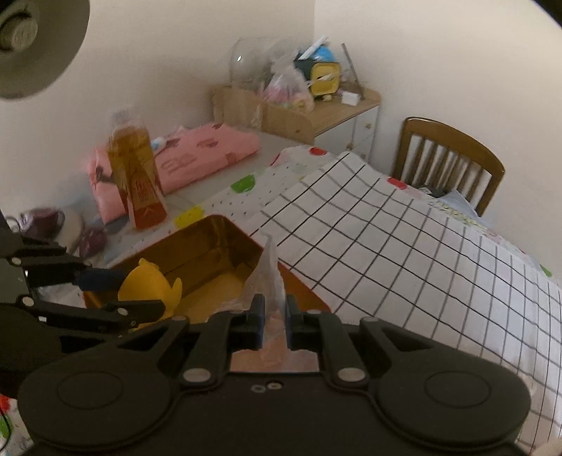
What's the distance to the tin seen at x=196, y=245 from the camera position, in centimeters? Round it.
31 cm.

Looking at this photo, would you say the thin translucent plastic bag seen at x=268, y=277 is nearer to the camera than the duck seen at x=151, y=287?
Yes.

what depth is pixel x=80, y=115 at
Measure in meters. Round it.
0.42 m.

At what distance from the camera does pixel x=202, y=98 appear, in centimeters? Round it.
69 cm.

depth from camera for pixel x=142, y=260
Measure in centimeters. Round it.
21 cm.

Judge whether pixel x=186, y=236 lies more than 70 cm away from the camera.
No.

